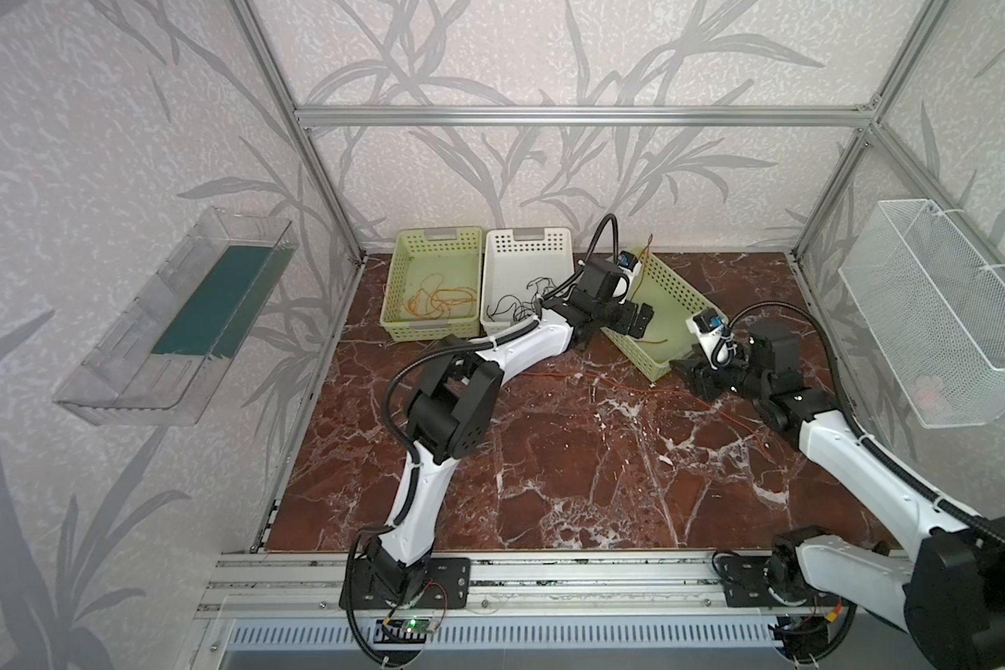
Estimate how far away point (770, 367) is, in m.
0.658
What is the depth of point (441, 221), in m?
1.219
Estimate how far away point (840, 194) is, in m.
1.100
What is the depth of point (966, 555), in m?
0.404
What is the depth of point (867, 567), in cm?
53.6
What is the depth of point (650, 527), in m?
0.811
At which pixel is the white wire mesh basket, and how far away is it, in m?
(969, 350), 0.626 m
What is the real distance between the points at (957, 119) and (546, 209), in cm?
81.5
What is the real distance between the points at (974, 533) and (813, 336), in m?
0.680
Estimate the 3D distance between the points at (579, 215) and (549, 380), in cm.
44.5
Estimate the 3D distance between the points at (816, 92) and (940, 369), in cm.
57.7
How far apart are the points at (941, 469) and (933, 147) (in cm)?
58.0
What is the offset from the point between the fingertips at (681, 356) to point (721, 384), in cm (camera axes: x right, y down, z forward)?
3.6, 2.9, -10.9
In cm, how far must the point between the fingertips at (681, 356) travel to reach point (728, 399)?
20.3
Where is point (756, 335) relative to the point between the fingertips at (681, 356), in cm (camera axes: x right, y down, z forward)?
5.8, -5.6, -18.7
